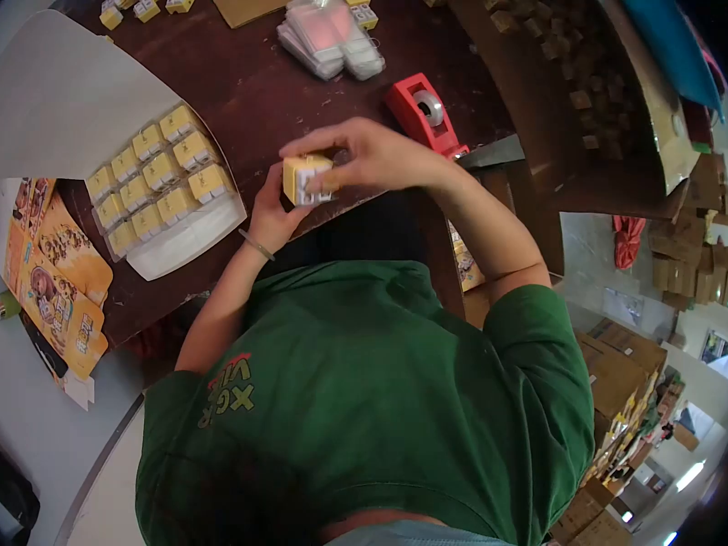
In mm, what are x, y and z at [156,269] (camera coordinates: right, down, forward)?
(-327, -3, 355)

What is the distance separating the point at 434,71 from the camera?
39.8 centimetres

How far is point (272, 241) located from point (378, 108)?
11.00 inches

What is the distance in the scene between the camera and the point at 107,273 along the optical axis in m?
0.352

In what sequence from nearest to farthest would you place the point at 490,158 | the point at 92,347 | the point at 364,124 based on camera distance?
1. the point at 364,124
2. the point at 92,347
3. the point at 490,158

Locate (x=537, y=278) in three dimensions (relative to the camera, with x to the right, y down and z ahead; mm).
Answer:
(227, 8, 314)

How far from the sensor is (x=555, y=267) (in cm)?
75.4

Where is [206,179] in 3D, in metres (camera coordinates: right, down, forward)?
(-0.197, -0.118, 0.298)

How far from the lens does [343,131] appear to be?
235mm

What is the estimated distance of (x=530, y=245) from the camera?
315mm

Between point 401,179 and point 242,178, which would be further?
point 242,178

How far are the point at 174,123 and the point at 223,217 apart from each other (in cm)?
16.7

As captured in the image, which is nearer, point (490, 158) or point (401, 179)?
point (401, 179)

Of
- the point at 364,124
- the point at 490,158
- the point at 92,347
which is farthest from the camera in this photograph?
the point at 490,158

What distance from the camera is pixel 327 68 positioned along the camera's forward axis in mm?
343

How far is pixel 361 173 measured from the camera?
0.795ft

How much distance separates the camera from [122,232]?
0.280 metres

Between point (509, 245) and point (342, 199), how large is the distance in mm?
250

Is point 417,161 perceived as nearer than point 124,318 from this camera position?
Yes

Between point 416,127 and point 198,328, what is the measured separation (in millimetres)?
434

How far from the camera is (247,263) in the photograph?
354mm

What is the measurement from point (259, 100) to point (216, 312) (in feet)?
1.080

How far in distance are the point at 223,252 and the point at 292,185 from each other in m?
0.191
